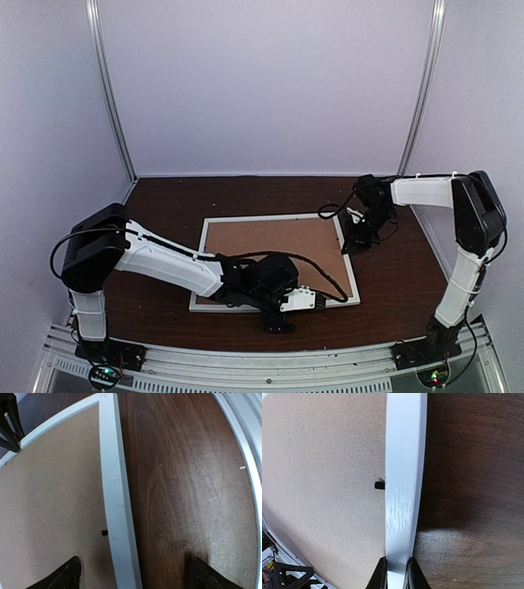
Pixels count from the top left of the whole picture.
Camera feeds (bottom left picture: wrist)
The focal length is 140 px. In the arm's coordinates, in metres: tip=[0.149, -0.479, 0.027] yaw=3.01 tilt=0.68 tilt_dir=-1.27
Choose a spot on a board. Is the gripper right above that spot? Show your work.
Board: at (53, 503)
Going straight down, the gripper lands at: (142, 560)
Error right in the image: about -0.096 m
Error up in the image: about 0.050 m
Image right, in the arm's axes = (cos(yaw), sin(yaw)) = (cos(3.01), sin(3.01)) = (-0.991, 0.131)
Image up, in the arm's axes = (-sin(yaw), cos(yaw)) = (-0.131, -0.991)
Move = error right * image right + error up * image up = -0.096 * (-0.991, 0.131) + 0.050 * (-0.131, -0.991) = (0.089, -0.062) m
Goal = tip + move = (0.149, -0.479) + (0.089, -0.062) = (0.238, -0.541) m
Length of the move = sqrt(0.089^2 + (-0.062)^2) = 0.108 m
Lined up (within 0.02 m)? 0.108 >= 0.02, so no
